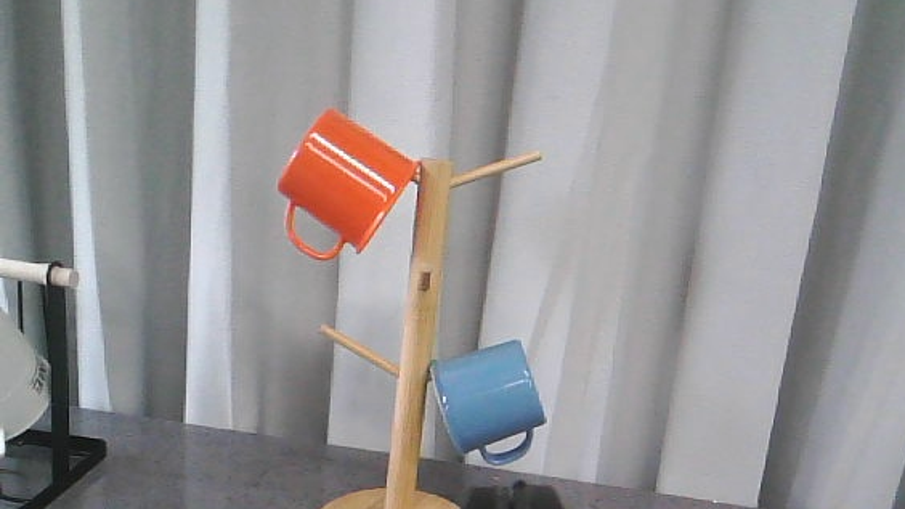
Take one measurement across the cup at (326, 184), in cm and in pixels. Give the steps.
Physical span ≈ 6.9 cm
Endpoints: (289, 159), (381, 221)
Span in the image = √((381 − 289)² + (221 − 159)²) = 111 px
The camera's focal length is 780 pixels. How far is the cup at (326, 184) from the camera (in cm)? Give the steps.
Distance = focal length × physical span ÷ span in the image = 780 × 6.9 ÷ 111 = 48.5 cm
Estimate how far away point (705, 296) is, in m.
0.678
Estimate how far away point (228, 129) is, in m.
0.652
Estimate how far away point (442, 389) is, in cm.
54.2
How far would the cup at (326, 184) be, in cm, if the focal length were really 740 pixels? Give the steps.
Distance = focal length × physical span ÷ span in the image = 740 × 6.9 ÷ 111 = 46.0 cm
